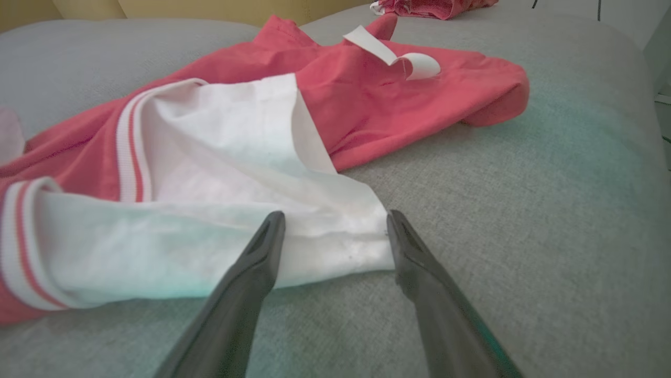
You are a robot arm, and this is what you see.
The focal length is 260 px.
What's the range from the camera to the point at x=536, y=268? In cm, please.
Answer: About 10.3 centimeters.
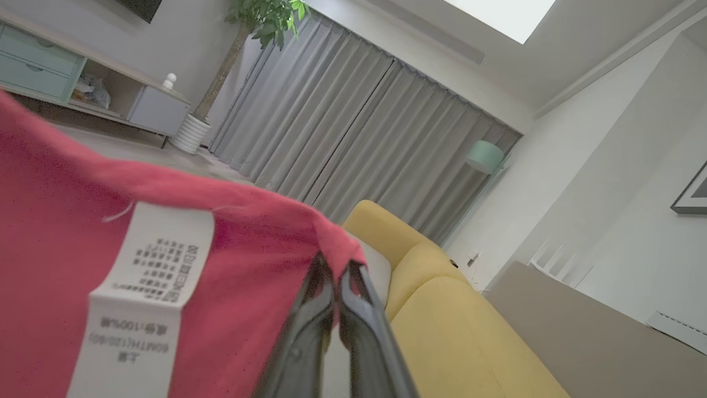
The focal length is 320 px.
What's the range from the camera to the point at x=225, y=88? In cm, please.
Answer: About 353.0 centimeters.
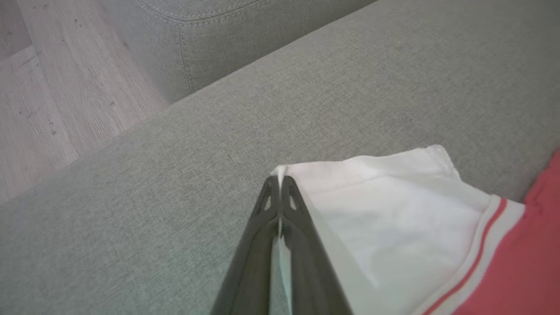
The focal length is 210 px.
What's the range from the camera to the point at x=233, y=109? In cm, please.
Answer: About 15.5 centimeters.
